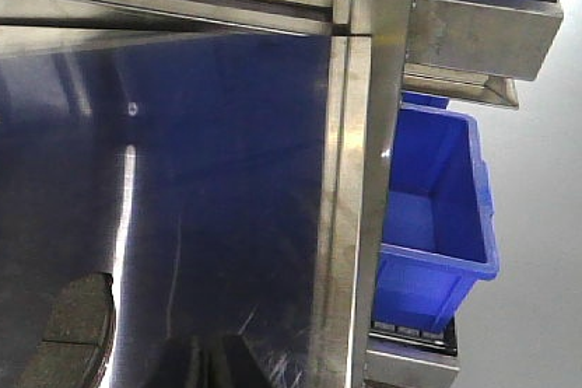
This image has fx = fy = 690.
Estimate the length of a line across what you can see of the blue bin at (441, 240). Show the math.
True size ≈ 36.9 cm
Edges: (430, 331), (458, 114)
Size in pixels = √((458 − 430)² + (331 − 114)²) = 219 px
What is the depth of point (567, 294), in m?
1.32
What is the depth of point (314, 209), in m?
0.45
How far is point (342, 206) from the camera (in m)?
0.45
